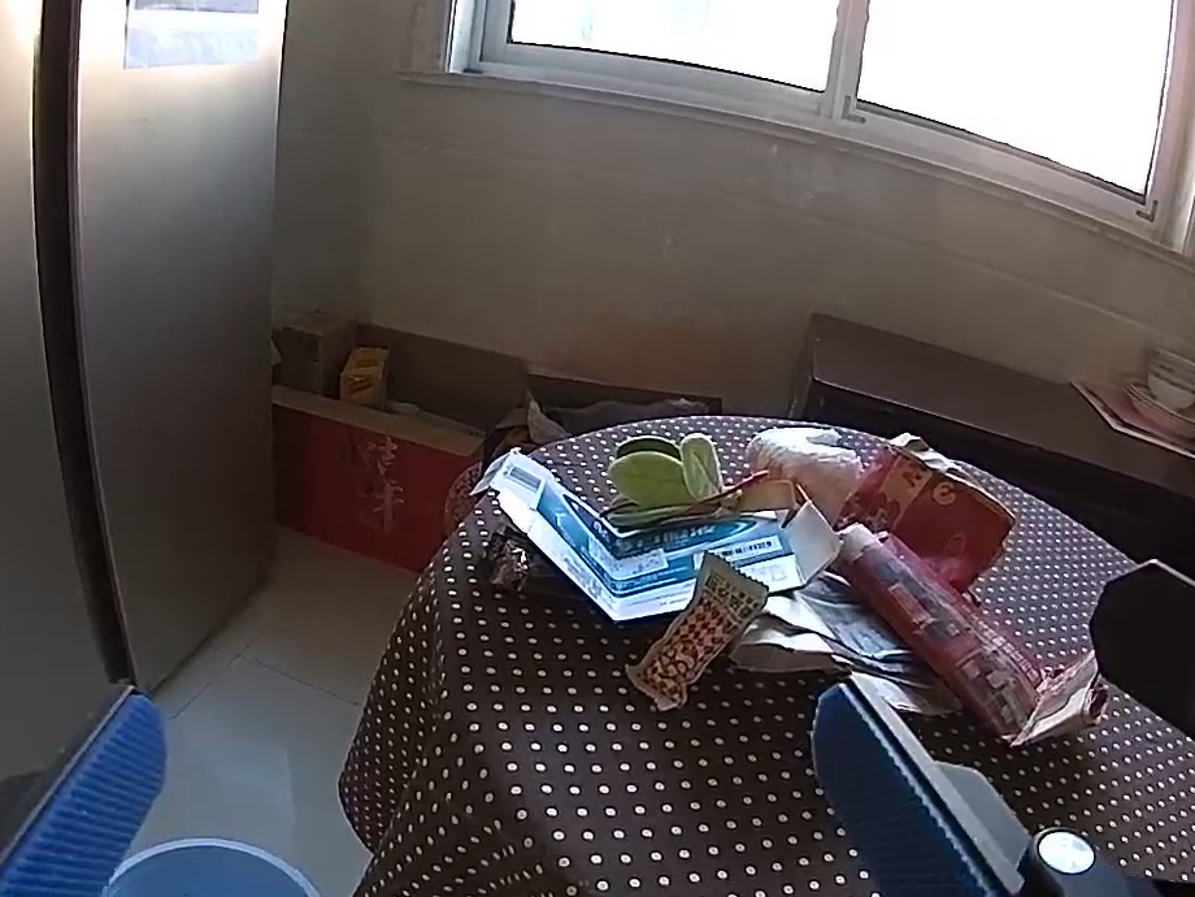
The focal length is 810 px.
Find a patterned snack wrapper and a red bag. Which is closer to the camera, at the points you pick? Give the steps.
Patterned snack wrapper: pixel (699, 629), depth ~ 36.8 cm
Red bag: pixel (939, 506), depth ~ 46.4 cm
Depths: 36.8 < 46.4
Answer: patterned snack wrapper
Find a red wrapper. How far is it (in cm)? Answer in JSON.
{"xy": [959, 636], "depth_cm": 35.8}
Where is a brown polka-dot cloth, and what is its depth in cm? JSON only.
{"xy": [744, 805], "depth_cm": 31.2}
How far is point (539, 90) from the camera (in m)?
1.421
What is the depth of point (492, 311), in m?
1.637
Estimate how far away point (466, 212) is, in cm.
156.4
